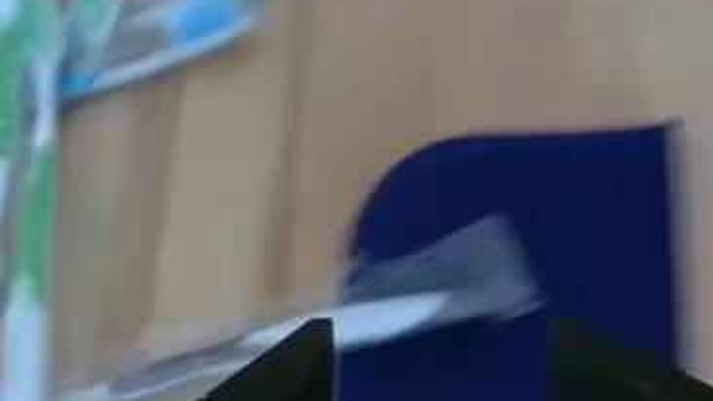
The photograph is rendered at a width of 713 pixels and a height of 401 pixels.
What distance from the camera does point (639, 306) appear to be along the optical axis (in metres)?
0.167

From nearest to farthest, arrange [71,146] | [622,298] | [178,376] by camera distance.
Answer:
[622,298] < [178,376] < [71,146]

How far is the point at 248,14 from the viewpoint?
23.8 centimetres

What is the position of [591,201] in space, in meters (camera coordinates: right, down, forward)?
(0.068, 0.000, 0.180)

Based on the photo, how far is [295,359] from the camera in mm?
86

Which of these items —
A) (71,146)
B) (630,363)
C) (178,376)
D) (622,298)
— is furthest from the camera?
(71,146)

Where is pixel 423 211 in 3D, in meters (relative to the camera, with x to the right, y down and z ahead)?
(0.021, 0.004, 0.193)

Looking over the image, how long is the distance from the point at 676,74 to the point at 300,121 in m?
0.119

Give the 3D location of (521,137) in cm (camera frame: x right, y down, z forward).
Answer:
(5.0, -1.9, 19.3)

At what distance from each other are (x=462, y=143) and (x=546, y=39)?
0.044 meters

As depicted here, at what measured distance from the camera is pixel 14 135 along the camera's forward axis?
0.247 meters

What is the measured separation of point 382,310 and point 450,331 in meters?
0.021

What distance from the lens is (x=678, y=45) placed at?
189 mm

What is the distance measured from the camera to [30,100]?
9.79 inches

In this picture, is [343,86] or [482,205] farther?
[343,86]

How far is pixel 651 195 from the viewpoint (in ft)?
0.576

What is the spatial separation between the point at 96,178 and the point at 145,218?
0.029 meters

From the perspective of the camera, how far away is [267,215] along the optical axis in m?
0.210

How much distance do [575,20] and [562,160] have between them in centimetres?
4.9

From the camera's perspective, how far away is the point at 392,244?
0.193 m

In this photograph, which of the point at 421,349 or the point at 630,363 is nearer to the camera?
the point at 630,363

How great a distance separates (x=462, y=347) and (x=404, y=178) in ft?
0.183

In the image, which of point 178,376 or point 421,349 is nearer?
point 421,349
